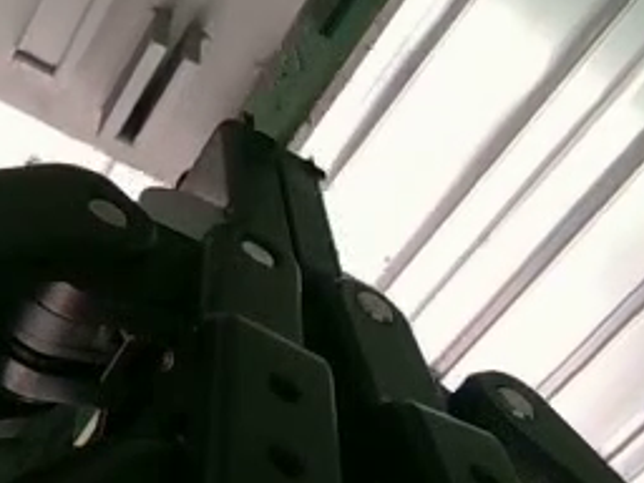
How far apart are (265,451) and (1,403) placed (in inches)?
1.44

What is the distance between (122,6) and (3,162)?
0.229ft

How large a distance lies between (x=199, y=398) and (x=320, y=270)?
0.166ft

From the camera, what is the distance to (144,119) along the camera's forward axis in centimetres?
28.0

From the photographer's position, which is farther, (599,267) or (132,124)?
(599,267)

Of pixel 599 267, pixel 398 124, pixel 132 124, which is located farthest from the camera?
pixel 599 267

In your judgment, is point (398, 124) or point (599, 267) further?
point (599, 267)

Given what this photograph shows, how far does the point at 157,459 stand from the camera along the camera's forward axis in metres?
0.086

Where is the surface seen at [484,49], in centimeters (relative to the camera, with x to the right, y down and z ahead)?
(4.8, -5.7, 30.6)

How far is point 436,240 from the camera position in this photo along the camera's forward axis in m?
0.341

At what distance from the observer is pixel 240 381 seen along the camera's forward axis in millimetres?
91

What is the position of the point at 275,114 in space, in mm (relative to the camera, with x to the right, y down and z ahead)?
(-8, -22, 171)

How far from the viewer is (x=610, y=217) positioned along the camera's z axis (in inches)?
13.39

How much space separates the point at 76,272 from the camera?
107 mm

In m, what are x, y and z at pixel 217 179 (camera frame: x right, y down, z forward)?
(-0.016, -0.009, 0.152)

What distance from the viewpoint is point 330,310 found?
0.420 feet

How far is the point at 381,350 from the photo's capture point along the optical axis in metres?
0.122

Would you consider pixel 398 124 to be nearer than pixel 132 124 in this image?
No

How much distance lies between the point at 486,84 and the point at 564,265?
0.074 metres

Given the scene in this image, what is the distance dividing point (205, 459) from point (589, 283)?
0.291 meters

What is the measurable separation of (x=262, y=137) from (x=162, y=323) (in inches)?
2.35

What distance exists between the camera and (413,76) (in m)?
0.309

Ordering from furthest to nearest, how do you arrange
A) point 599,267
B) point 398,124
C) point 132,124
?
point 599,267 > point 398,124 > point 132,124
